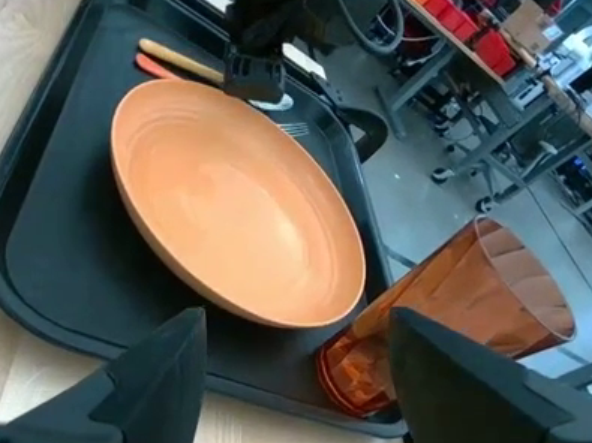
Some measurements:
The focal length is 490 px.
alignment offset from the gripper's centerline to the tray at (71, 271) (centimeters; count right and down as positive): -11, 6
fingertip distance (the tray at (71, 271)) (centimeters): 21
